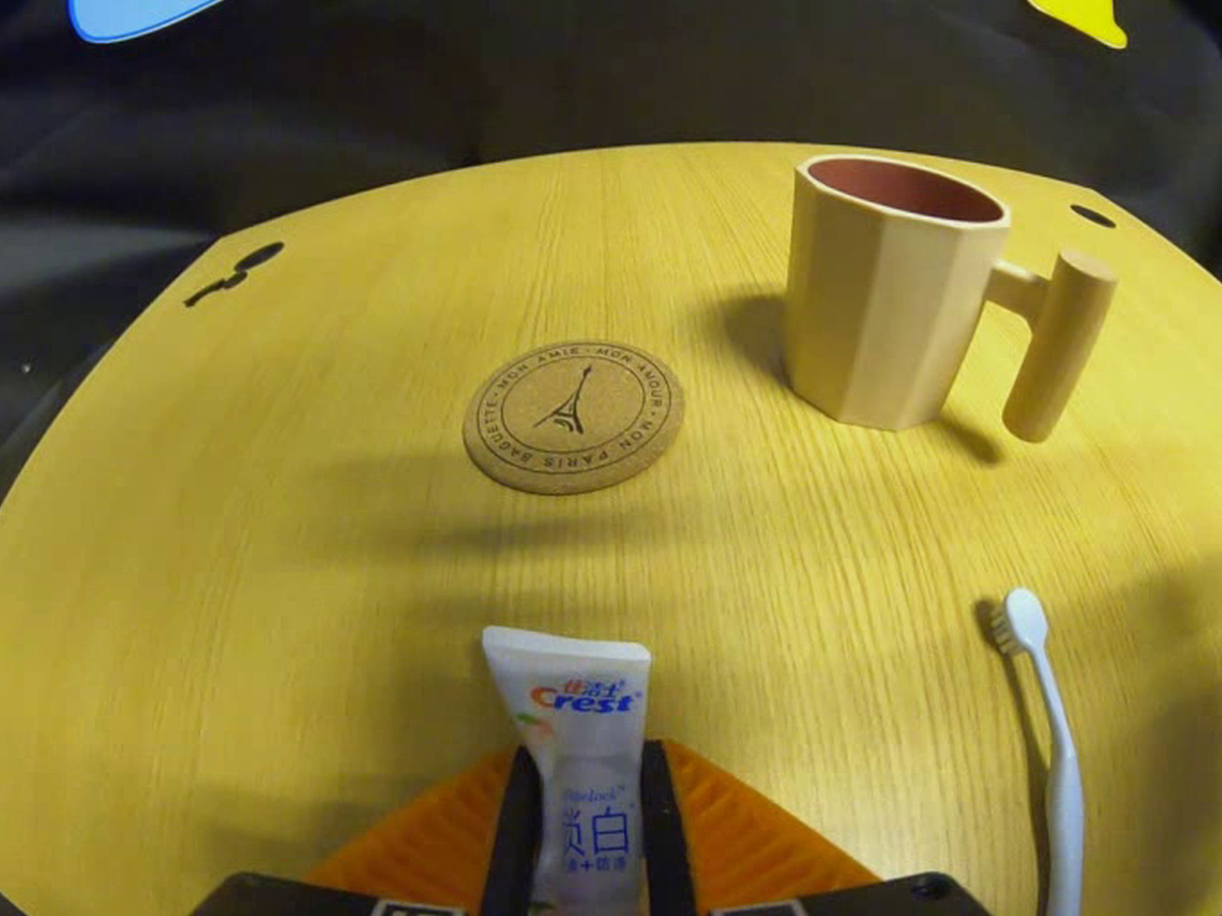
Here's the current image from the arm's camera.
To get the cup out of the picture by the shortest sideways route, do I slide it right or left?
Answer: right
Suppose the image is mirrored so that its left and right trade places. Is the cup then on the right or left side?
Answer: left
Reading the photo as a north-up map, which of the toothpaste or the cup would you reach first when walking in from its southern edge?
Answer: the toothpaste
